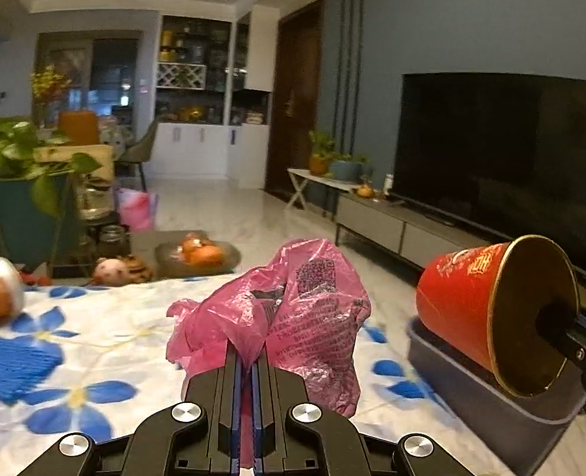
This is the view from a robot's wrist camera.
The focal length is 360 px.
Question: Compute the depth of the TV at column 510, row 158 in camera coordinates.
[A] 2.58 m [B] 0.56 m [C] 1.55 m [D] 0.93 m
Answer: [C]

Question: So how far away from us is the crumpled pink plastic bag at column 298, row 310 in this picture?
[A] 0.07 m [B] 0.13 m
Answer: [B]

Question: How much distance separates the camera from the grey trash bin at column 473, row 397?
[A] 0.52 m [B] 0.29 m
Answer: [B]

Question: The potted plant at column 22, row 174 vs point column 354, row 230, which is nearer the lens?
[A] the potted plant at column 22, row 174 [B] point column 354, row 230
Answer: [A]

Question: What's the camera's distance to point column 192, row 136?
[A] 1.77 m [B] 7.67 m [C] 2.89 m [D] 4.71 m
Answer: [D]

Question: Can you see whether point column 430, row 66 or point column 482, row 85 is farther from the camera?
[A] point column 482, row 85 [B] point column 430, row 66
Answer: [B]

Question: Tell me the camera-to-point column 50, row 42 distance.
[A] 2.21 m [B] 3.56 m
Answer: [B]

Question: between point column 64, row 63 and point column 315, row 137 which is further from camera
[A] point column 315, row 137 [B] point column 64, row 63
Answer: [B]

